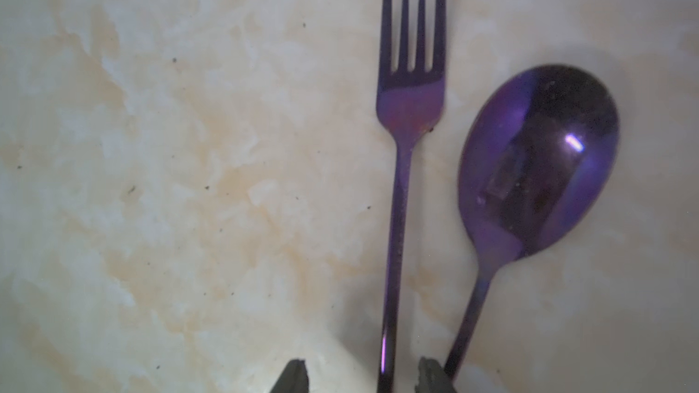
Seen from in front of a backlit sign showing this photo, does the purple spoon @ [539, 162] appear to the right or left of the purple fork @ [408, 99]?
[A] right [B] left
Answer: A
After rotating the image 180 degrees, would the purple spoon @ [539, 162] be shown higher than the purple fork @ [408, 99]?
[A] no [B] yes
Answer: B
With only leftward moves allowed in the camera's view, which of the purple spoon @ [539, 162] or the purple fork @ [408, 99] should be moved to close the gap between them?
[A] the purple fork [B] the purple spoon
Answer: B
